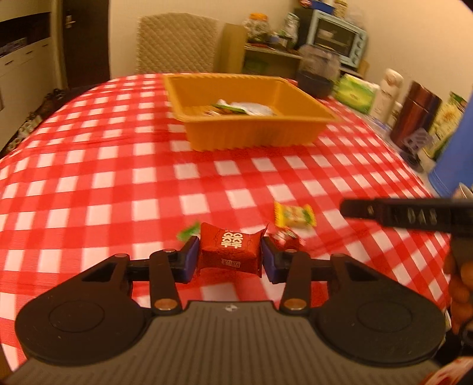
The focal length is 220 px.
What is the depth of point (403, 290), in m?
0.053
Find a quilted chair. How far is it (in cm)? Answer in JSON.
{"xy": [176, 43], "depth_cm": 97.4}
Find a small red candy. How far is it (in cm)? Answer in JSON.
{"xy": [285, 239], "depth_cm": 20.2}
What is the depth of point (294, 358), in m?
0.038
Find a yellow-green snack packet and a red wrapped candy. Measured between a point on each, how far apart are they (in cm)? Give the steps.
Yellow-green snack packet: at (294, 215), depth ≈ 23.7 cm
Red wrapped candy: at (231, 250), depth ≈ 13.4 cm
Offset in the image plane ≈ 7.1 cm
Depth offset = 23.7 − 13.4 = 10.3 cm
Distance = √(offset in the image plane² + depth offset²) = √(7.1² + 10.3²) = 12.5 cm
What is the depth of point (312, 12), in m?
0.926
